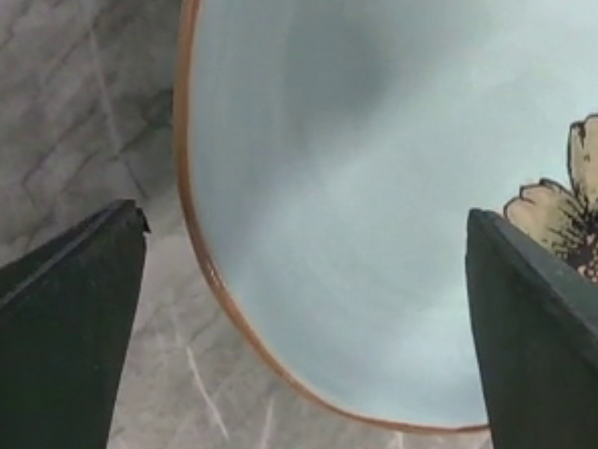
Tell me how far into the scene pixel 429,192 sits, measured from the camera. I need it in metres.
0.203 metres
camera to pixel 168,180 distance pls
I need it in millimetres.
179 millimetres
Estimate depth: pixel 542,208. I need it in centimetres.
22.4 centimetres
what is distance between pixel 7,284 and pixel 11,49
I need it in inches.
2.7 inches
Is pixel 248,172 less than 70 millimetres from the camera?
no
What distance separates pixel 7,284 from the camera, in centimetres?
10.4 centimetres
